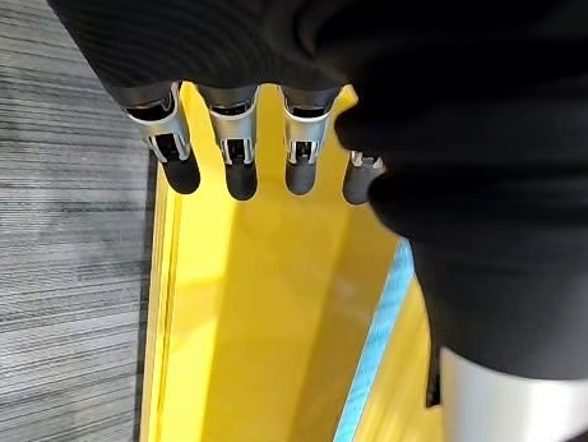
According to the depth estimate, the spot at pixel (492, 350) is 6.6 centimetres from the camera.
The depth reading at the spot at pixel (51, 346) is 66.0 centimetres.
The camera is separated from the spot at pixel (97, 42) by 7.9 centimetres.
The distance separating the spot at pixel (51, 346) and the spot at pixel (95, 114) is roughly 40.7 centimetres.
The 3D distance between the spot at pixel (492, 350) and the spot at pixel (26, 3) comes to 68.0 centimetres.
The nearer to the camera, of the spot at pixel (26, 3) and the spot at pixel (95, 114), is the spot at pixel (26, 3).
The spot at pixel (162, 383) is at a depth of 58.4 centimetres.
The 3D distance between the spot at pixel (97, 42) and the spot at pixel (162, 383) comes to 60.5 centimetres.
